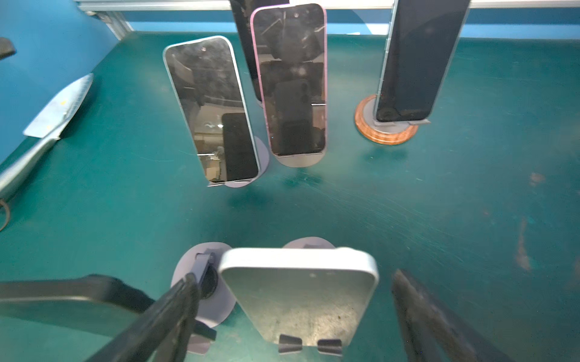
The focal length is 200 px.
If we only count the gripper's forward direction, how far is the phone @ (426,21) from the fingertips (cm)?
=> 18.0 cm
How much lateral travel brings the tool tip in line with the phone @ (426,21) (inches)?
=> Right 5.4 in
